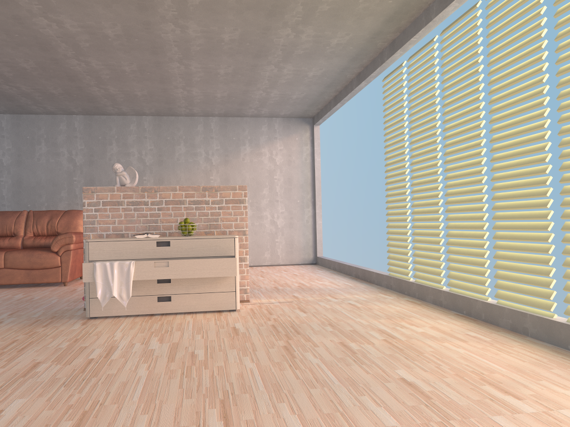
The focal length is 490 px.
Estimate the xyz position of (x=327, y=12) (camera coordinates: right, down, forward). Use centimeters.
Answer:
(36, -169, 415)

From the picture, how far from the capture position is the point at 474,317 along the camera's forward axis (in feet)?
11.4

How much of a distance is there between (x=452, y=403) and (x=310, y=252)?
6400 millimetres

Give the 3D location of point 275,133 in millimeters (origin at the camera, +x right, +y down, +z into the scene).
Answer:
(-162, -1331, 8227)

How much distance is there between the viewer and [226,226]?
4424mm

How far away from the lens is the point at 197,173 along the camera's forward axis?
8.00 metres

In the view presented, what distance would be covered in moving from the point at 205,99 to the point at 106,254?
12.1 feet

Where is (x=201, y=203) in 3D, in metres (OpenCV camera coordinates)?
(-0.74, -0.09, 4.39)

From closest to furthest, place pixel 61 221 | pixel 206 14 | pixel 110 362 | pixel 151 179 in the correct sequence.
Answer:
1. pixel 110 362
2. pixel 206 14
3. pixel 61 221
4. pixel 151 179

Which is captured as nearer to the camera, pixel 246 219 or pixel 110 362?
pixel 110 362

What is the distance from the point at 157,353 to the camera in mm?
2720

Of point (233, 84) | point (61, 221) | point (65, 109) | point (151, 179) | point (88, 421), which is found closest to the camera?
point (88, 421)

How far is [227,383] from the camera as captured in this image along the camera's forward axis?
2.19 m

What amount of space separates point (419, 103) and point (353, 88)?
1.88 m

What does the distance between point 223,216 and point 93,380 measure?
2300 mm

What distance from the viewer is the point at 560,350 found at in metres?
2.60

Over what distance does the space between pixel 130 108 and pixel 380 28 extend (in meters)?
4.24

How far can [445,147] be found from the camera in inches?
154

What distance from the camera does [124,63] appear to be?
531 cm

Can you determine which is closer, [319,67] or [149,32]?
[149,32]

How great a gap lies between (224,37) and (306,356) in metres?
3.24

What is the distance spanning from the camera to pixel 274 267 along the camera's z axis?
797 cm

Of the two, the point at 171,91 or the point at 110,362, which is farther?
the point at 171,91
